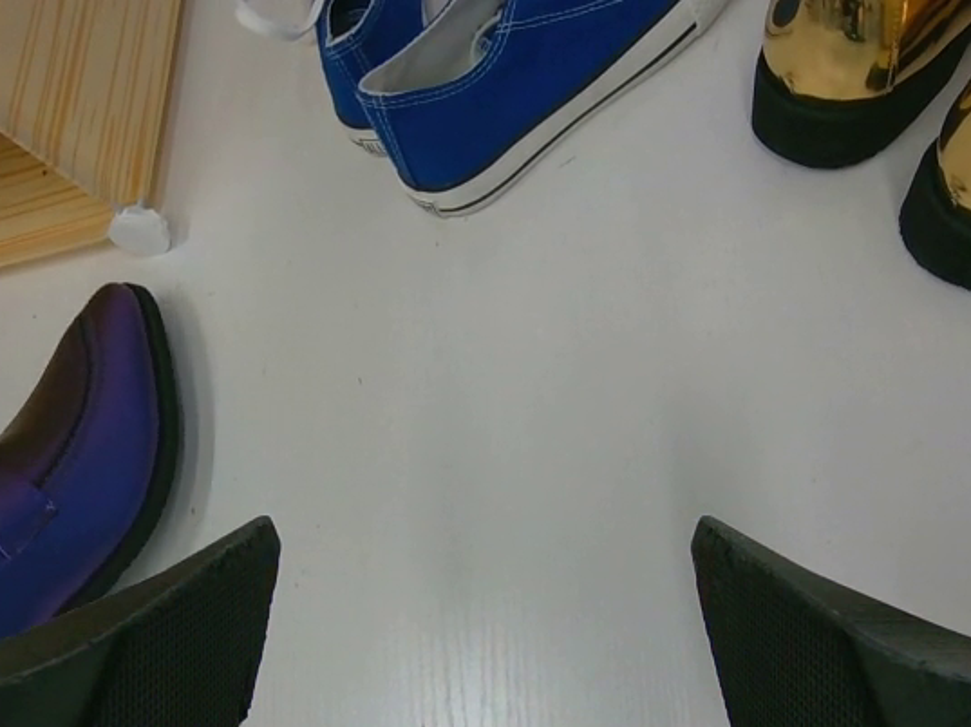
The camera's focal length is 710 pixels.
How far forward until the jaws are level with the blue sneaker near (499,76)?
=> approx. 0.280m
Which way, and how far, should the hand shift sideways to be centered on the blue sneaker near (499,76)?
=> 0.009m right
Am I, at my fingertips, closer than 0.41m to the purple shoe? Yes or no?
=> yes
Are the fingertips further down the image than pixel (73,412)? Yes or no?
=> yes
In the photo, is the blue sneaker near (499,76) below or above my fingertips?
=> above
